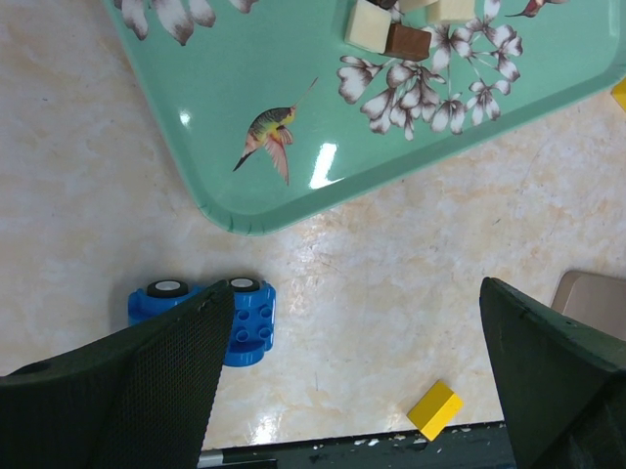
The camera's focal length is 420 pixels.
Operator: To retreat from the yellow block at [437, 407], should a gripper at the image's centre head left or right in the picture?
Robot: left
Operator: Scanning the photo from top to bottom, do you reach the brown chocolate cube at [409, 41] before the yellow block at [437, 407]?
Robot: yes
